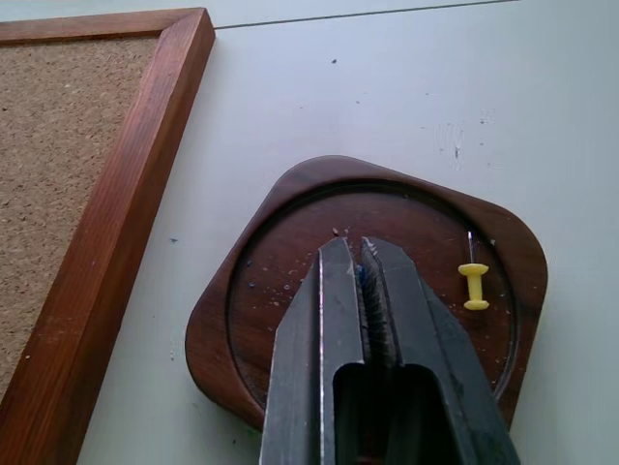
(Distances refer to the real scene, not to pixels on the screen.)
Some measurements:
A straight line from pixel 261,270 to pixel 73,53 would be 0.17 m long.
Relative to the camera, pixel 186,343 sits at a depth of 0.11 m.
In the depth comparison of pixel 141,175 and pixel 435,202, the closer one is pixel 435,202.
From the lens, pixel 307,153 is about 0.15 m away.
